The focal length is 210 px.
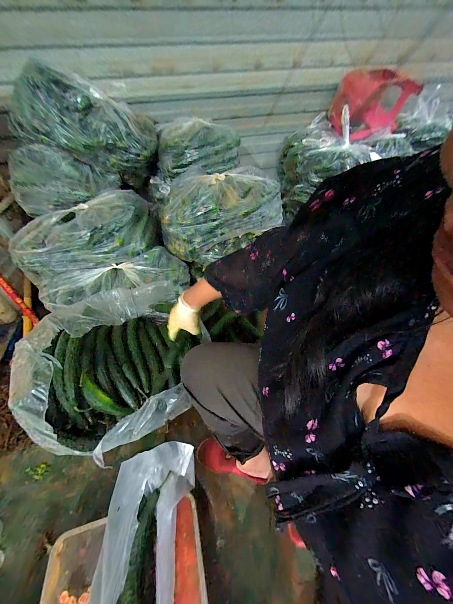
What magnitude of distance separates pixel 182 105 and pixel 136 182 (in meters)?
0.539

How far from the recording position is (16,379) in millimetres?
502

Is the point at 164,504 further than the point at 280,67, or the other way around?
the point at 280,67

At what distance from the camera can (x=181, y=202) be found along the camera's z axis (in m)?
0.777

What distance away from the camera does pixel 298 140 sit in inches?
53.12

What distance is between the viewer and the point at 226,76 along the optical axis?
44.56 inches

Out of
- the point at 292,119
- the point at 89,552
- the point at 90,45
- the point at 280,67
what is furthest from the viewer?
the point at 292,119

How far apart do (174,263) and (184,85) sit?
1.046m

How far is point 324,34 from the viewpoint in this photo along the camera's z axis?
4.399 feet

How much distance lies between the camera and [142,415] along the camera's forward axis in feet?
1.721

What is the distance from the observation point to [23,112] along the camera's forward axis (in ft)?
2.283

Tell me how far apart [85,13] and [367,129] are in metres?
1.569

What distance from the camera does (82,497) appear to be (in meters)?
0.632

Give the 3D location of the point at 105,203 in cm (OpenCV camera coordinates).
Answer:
(-45.1, -36.9, 80.0)

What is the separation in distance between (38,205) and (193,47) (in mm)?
1007

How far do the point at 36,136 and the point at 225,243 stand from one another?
76.6 centimetres

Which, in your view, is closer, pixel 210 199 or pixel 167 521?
pixel 167 521

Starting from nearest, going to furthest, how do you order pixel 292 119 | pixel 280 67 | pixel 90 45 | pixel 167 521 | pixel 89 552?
pixel 167 521 < pixel 89 552 < pixel 90 45 < pixel 280 67 < pixel 292 119

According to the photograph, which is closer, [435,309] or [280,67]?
[435,309]

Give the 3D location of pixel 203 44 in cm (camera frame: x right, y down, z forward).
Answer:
(-10.9, -123.0, 102.1)

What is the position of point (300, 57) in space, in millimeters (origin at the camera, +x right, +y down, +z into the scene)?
(447, -1487, 1299)

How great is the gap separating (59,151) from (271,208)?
84.3 cm

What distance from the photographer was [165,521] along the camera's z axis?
1.437 feet
